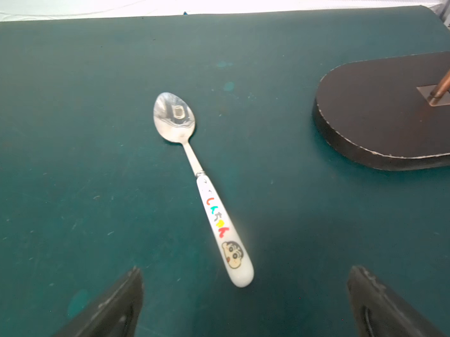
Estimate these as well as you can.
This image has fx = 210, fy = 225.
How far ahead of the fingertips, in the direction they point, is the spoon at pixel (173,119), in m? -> Approximately 0.158 m.
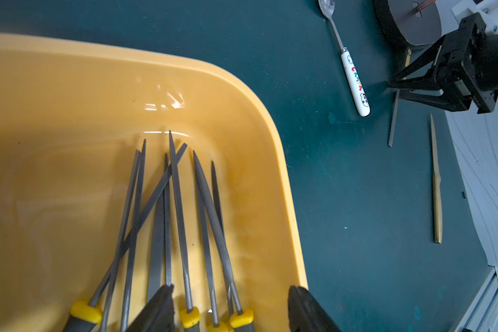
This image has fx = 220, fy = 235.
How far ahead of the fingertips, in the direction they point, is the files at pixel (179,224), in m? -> Approximately 0.060 m.
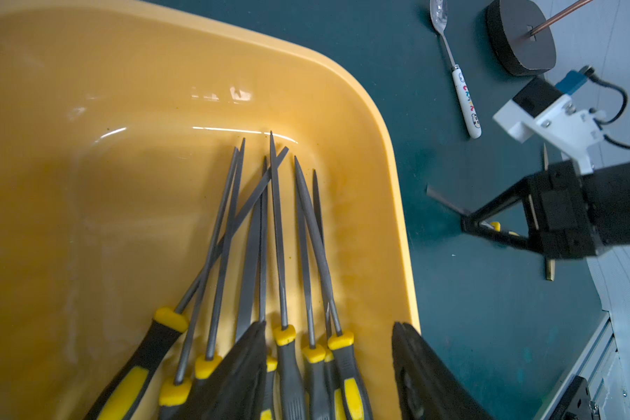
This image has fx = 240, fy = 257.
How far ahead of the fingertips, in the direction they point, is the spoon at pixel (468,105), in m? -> Approximately 0.243 m.
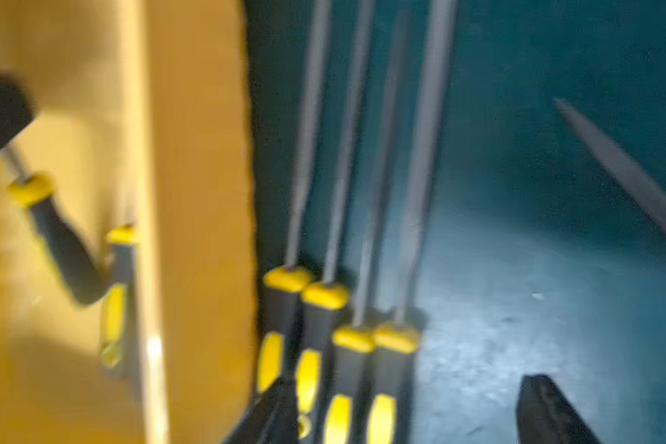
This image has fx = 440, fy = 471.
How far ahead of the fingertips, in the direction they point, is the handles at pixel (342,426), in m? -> Approximately 0.049 m.
